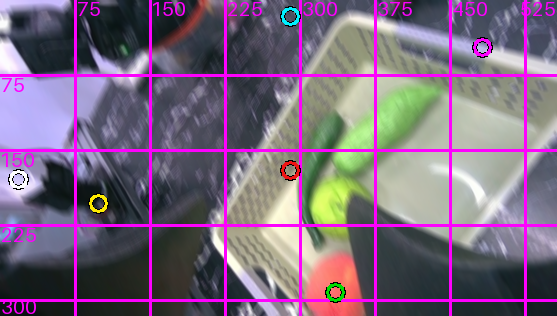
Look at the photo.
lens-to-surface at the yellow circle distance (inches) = 24.2
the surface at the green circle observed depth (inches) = 10.4
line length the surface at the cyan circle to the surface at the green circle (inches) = 15.8
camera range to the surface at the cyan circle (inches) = 17.9
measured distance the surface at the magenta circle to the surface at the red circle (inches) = 9.1
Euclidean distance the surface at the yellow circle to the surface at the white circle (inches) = 6.1
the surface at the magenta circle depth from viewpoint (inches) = 8.6
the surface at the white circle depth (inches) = 19.0
